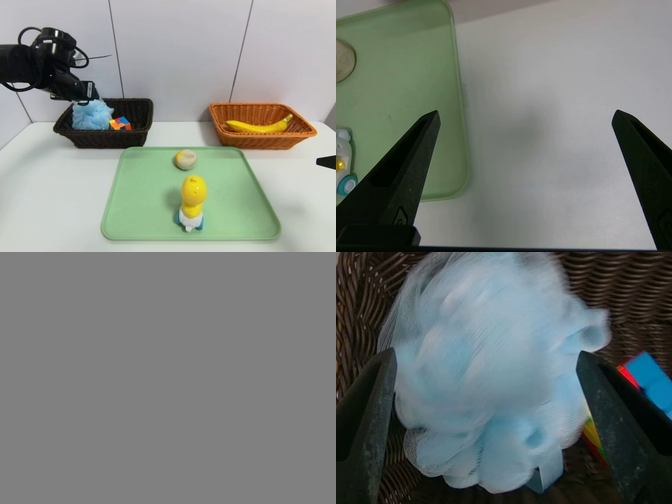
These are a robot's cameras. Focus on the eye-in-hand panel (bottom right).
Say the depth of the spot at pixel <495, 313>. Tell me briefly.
Roughly 15.2 centimetres from the viewpoint.
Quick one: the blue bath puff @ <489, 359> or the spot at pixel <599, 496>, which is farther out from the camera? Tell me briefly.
That's the spot at pixel <599, 496>.
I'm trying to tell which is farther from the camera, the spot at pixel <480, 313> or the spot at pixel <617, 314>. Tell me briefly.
It's the spot at pixel <617, 314>.
